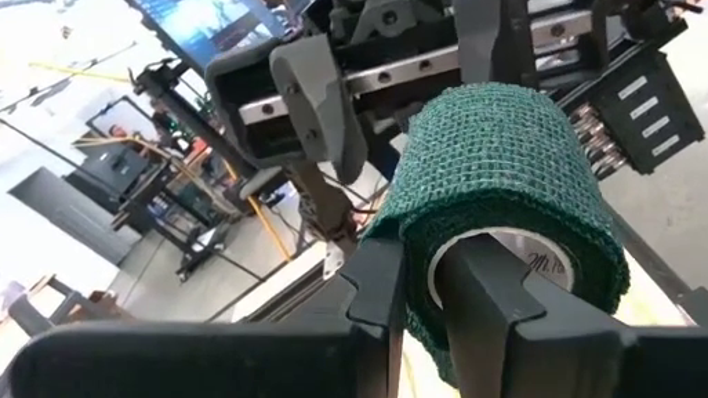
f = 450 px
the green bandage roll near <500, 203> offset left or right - 13 millimeters right.
